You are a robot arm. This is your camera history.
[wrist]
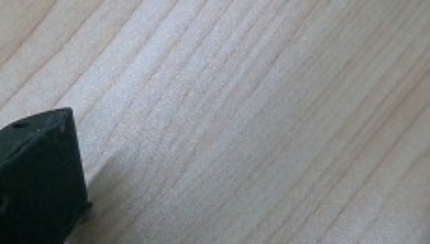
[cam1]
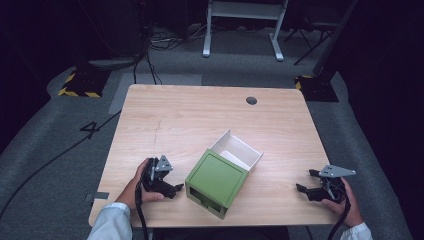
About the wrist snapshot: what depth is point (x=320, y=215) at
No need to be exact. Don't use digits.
ninety-one millimetres
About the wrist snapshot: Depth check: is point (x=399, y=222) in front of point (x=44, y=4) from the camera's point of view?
yes
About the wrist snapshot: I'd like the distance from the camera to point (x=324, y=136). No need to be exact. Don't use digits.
ninety-eight millimetres
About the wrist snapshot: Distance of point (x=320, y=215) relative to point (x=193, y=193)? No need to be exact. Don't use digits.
thirty millimetres
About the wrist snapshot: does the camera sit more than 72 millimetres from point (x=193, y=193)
yes
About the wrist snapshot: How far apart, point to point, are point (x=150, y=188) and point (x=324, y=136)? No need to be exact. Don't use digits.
forty-four millimetres
